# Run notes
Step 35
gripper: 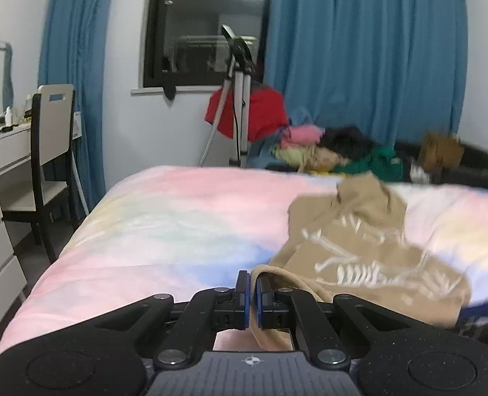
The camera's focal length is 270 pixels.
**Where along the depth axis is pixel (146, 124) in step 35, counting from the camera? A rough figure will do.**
5 feet.

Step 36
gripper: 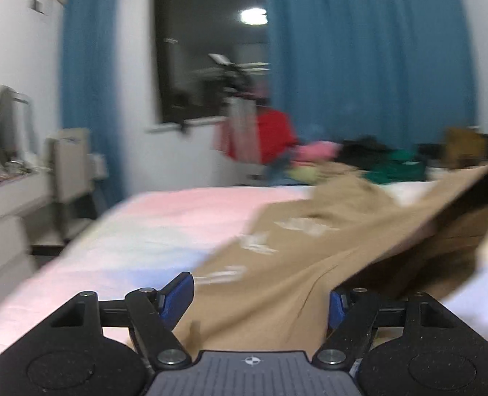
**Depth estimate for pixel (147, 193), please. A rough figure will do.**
2 feet.

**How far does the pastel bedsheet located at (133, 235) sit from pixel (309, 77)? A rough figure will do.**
5 feet.

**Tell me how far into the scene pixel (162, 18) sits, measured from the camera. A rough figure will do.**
5 feet.

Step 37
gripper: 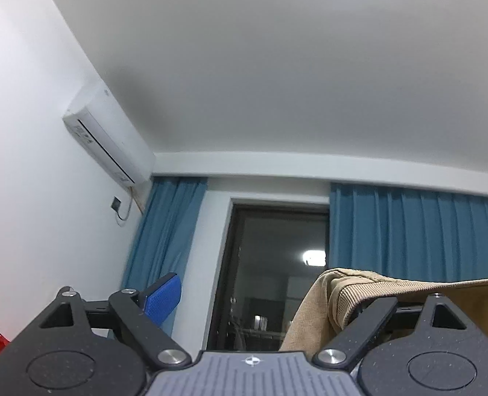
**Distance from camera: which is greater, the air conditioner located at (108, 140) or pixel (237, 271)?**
Pixel (237, 271).

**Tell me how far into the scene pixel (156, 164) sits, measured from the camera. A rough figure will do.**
7 feet.

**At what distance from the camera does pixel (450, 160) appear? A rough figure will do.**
5 feet.

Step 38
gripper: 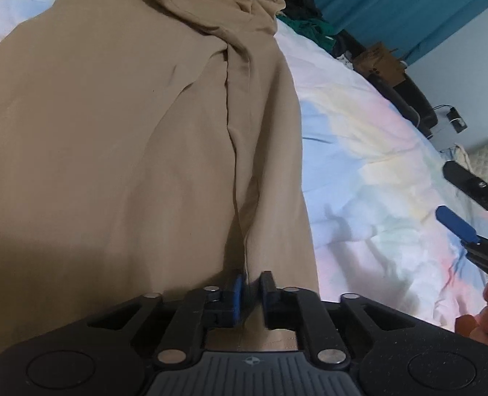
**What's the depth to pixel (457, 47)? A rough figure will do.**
4 feet.

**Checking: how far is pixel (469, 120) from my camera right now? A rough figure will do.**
4 feet.

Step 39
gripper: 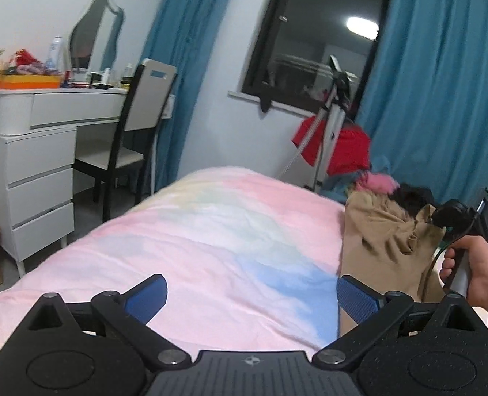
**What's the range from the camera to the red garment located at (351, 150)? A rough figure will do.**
4 feet.

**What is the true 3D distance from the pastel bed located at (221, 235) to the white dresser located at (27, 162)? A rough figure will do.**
3 feet.

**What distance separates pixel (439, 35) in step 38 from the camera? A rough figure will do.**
4 feet.

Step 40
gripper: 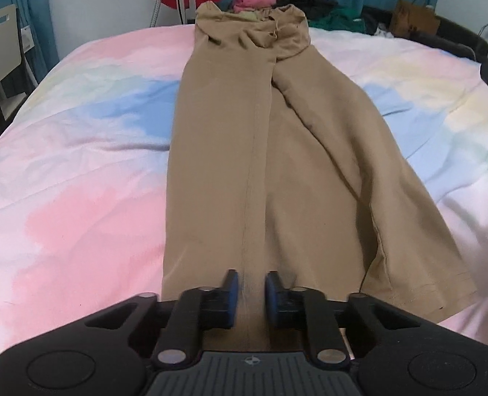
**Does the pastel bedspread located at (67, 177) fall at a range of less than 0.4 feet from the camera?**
No.

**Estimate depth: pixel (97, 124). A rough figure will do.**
1 foot.

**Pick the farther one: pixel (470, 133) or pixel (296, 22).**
Pixel (296, 22).

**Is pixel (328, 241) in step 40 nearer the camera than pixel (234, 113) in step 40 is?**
Yes.

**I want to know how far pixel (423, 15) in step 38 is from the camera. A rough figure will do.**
4 feet.

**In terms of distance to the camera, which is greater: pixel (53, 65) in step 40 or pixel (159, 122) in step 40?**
Pixel (53, 65) in step 40.

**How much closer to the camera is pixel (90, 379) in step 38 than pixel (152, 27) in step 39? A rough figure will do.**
5 feet.

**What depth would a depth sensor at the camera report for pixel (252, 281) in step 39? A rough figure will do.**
1 foot.

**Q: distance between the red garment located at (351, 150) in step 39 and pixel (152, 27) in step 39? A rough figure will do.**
5 feet.

